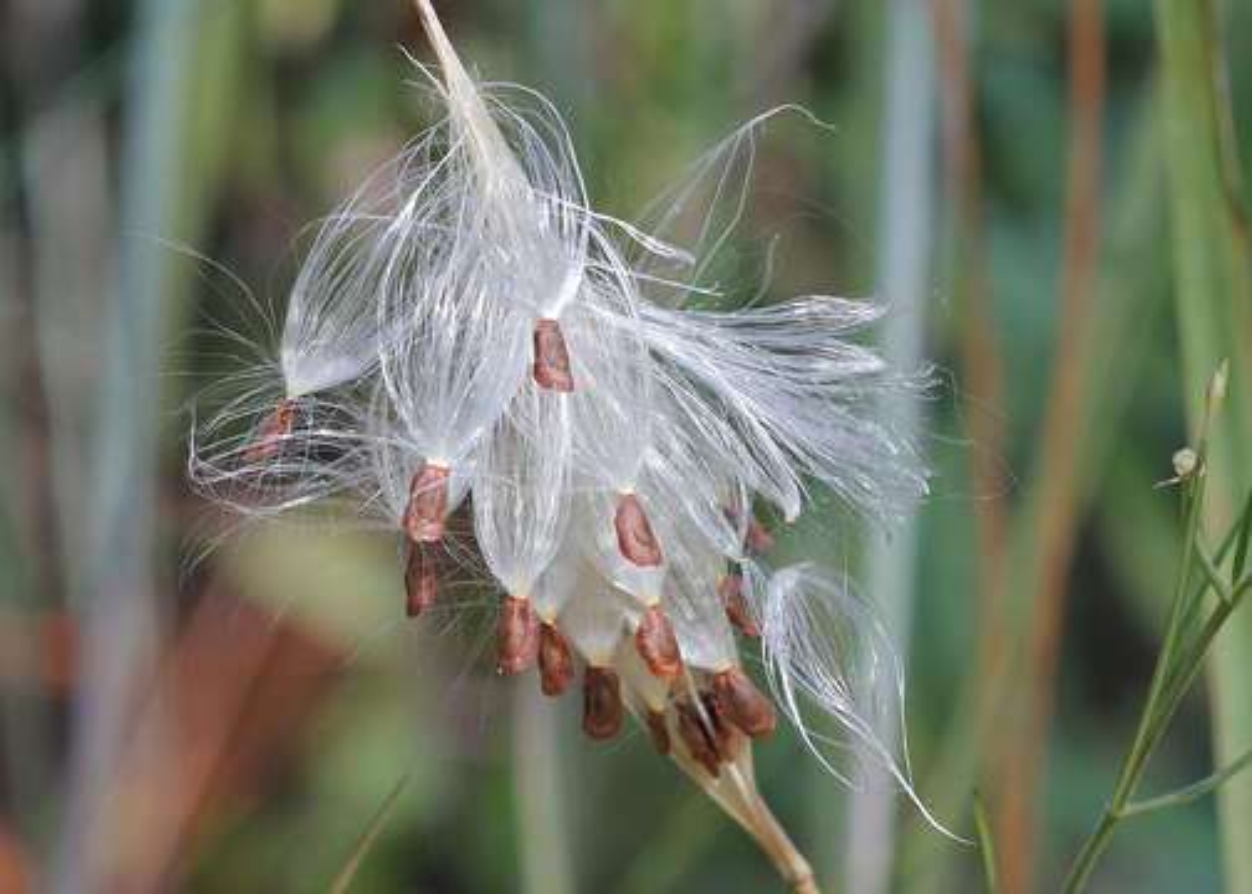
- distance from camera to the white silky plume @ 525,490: 7.3 in
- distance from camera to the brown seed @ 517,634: 6.9 in
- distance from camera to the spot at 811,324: 7.8 in
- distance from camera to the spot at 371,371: 7.6 in
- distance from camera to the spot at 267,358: 7.9 in
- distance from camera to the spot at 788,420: 7.6 in
